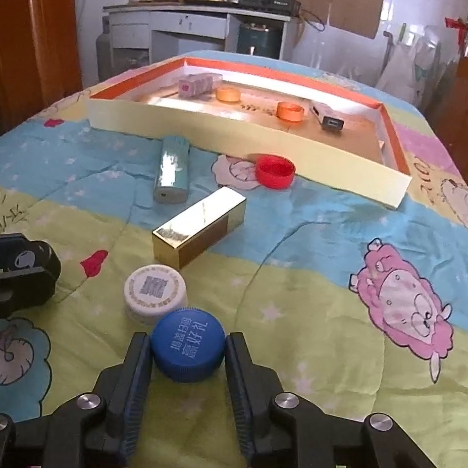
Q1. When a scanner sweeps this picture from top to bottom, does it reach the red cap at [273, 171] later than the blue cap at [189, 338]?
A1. no

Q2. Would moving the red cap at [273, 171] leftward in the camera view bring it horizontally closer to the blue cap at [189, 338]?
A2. yes

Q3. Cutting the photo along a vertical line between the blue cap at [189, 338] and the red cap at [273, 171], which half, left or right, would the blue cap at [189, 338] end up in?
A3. left

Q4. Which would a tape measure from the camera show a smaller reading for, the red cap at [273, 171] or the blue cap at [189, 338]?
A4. the blue cap

